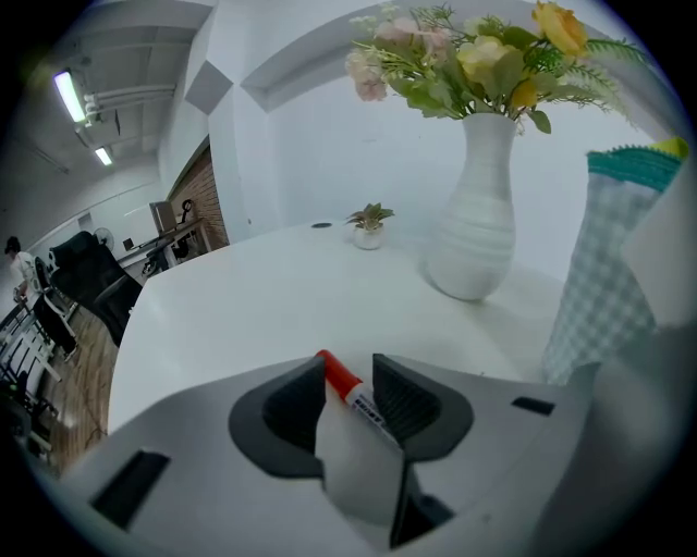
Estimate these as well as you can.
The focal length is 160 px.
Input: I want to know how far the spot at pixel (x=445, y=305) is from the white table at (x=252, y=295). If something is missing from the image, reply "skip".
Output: The estimated distance from the white table at (x=252, y=295) to the spot at pixel (x=445, y=305) is 24.3 cm.
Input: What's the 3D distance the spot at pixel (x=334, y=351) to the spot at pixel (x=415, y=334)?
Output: distance from the spot at pixel (x=334, y=351) to the spot at pixel (x=415, y=334) is roughly 7.5 cm
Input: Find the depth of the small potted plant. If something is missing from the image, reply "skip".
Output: The z-distance from the camera to the small potted plant is 28.7 cm.
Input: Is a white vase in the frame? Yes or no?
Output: yes
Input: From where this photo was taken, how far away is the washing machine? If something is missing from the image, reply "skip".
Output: skip
